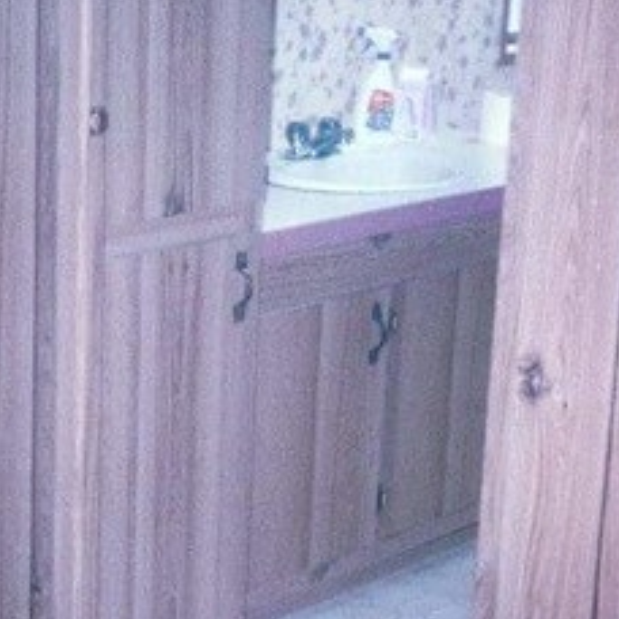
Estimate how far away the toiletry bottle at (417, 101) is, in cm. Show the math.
Endpoints: (414, 64), (414, 139)
True size ≈ 18.8 cm
Apparent size = 139 − 64 = 75 px
Focal length ≈ 1510 px
Depth = focal length × true size ÷ apparent size = 1510 × 18.8 ÷ 75 = 378.5 cm
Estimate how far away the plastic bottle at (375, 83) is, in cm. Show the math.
Endpoints: (380, 26), (373, 141)
True size ≈ 28.4 cm
Apparent size = √((380 − 373)² + (141 − 26)²) = 115 px
Depth = focal length × true size ÷ apparent size = 1510 × 28.4 ÷ 115 = 372.9 cm
